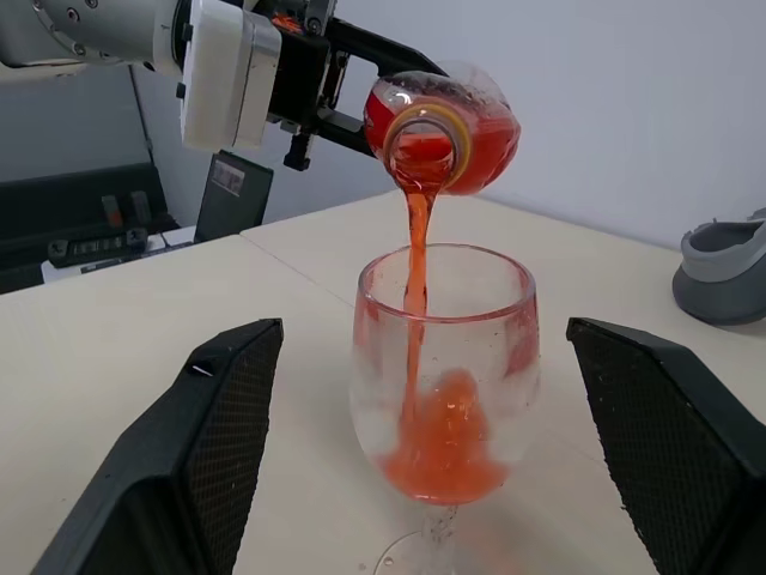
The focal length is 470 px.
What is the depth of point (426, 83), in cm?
16.8
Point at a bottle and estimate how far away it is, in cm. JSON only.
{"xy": [443, 132], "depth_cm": 16.5}
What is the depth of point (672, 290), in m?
0.484
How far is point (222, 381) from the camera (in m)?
0.069
